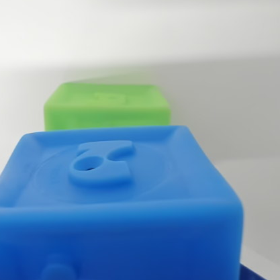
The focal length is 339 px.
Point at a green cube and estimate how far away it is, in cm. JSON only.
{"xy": [107, 107], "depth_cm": 14.2}
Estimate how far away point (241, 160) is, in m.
0.202
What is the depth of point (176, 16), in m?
0.179
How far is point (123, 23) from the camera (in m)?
0.180
